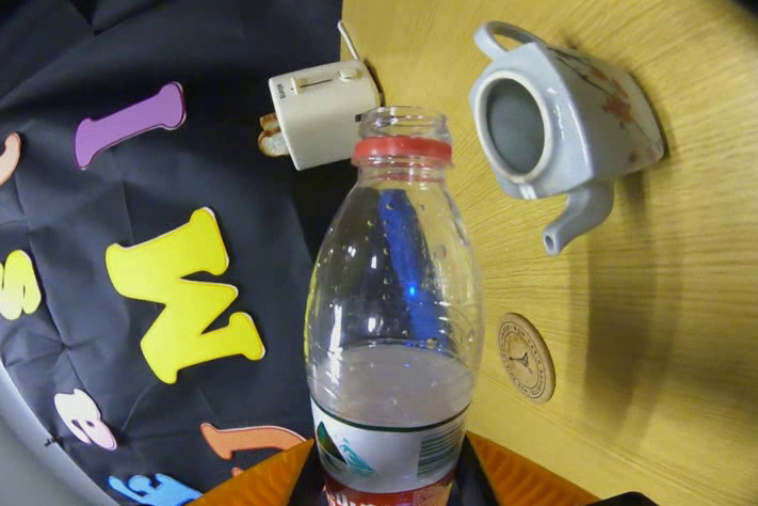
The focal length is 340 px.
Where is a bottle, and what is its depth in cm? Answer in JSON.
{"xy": [396, 296], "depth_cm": 9.0}
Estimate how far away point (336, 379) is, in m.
0.094
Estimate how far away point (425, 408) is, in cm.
9.3
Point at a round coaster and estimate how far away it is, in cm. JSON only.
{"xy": [523, 352], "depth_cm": 29.0}
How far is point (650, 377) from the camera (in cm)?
13.9
